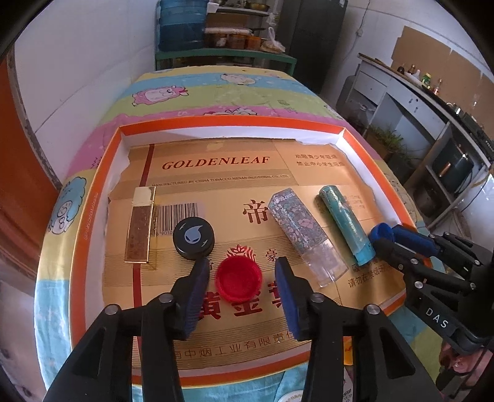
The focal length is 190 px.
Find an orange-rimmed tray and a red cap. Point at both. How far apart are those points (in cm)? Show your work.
Orange-rimmed tray: pixel (104, 172), depth ~ 13.8 cm
Red cap: pixel (239, 279), depth ~ 12.2 cm
Gap in the image plane ~ 14.9 cm
Depth gap = 13.8 - 12.2 = 1.6 cm
Distance = sqrt(gap in the image plane**2 + depth gap**2) = sqrt(14.9**2 + 1.6**2) = 15.0 cm
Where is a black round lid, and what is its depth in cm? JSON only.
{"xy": [193, 237], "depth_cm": 12.6}
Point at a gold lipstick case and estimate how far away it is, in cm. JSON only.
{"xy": [140, 226], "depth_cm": 11.7}
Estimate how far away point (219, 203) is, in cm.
16.0
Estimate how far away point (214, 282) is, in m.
0.124
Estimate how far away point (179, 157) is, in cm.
19.0
